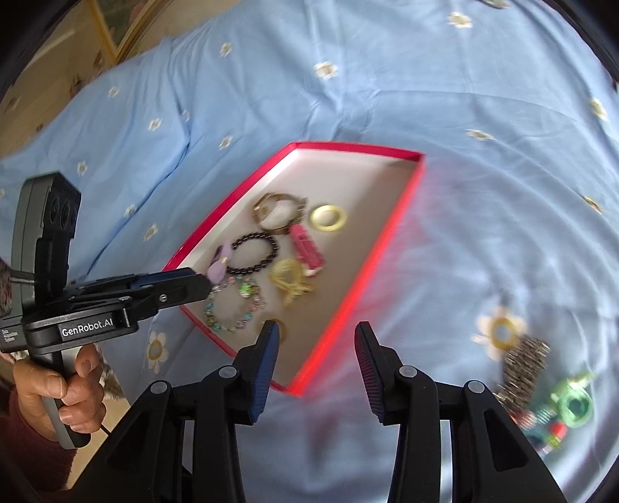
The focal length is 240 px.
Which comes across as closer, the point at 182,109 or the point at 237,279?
the point at 237,279

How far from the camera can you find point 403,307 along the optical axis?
0.550 feet

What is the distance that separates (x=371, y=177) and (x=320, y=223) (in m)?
0.10

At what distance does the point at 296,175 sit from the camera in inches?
12.91

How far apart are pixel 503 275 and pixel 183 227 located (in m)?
0.44

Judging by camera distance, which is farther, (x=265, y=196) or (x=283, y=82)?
(x=283, y=82)

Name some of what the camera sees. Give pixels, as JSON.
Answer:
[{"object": "dark beaded strap", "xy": [524, 371]}, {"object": "pastel bead bracelet", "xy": [232, 310]}, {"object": "gold ring", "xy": [503, 332]}]

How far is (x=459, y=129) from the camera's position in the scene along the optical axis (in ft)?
0.93

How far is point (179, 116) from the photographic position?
0.61 meters

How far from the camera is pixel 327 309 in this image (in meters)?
0.19

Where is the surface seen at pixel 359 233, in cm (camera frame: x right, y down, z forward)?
(4.4, -3.0, 22.7)

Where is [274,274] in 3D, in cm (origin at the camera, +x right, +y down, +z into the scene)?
(-3.1, 0.7, 18.7)

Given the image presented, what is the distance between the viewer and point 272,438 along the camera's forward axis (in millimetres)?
130

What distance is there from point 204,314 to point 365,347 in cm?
18.1

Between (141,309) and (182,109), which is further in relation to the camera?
(182,109)

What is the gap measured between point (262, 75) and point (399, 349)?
2.042ft

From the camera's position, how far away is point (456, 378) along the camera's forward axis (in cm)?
12.1

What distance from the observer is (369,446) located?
0.358ft
